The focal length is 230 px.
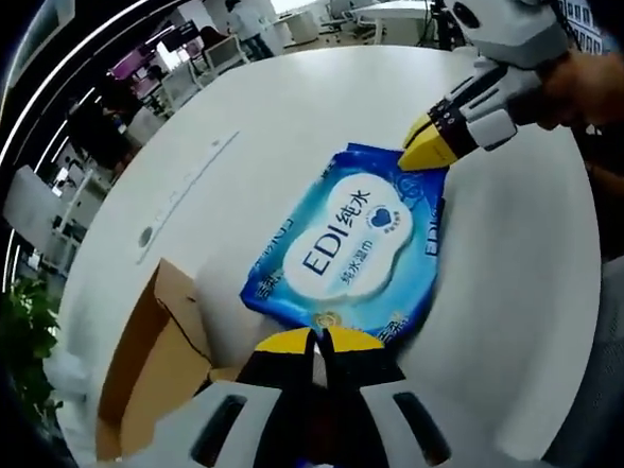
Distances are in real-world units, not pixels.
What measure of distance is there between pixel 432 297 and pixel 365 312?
5.9 centimetres

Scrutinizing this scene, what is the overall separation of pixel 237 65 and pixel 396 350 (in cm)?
312.4

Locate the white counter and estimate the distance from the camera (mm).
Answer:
(292,114), 332 mm

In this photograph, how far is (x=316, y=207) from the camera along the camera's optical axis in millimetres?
179

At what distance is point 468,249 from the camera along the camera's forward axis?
15.2 centimetres

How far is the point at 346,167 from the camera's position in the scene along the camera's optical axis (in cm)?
19.2

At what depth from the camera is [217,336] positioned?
0.187 metres

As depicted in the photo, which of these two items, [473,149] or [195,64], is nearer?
[473,149]

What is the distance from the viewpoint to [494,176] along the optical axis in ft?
0.558

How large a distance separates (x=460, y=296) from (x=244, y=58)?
316.7 cm

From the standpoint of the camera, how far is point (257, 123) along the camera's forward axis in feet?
1.161

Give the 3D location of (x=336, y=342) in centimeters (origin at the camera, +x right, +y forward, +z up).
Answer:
(1.1, 9.2, -4.8)

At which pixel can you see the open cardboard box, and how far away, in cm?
[154, 358], 17.5 cm

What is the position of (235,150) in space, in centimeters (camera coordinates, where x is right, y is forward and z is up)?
(-12.6, 33.2, 13.5)

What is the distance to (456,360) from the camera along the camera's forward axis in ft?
0.388

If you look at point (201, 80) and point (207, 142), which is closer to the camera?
point (207, 142)

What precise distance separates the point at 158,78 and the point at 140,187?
10.307 ft

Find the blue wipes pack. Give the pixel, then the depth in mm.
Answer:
(350, 248), 154 mm

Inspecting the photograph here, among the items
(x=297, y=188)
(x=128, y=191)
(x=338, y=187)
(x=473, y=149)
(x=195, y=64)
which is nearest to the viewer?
(x=473, y=149)

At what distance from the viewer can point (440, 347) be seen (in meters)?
0.128
